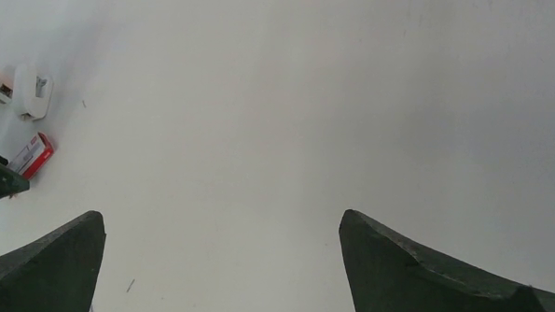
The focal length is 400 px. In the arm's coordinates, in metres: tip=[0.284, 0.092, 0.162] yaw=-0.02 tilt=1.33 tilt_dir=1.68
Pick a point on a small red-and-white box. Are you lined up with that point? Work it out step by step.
Small red-and-white box: pixel (37, 152)
Going straight down, the gripper lands at: (323, 276)
Offset right in the picture ≈ -0.304 m
Offset up in the picture ≈ 0.155 m
Picture right, in the arm's axes = (cos(yaw), sin(yaw)) = (cos(-0.02), sin(-0.02)) = (1.000, -0.020)
Picture up, in the arm's axes = (-sin(yaw), cos(yaw)) = (0.020, 1.000)
Move = offset right × picture right + offset up × picture up = -0.304 × (1.000, -0.020) + 0.155 × (0.020, 1.000) = (-0.301, 0.161) m
Target = tip + move = (0.284, 0.092) + (-0.301, 0.161) = (-0.017, 0.253) m
Distance to move = √((-0.301)² + 0.161²) = 0.341 m
Lined up (within 0.02 m)? 0.341 ≥ 0.02, so no
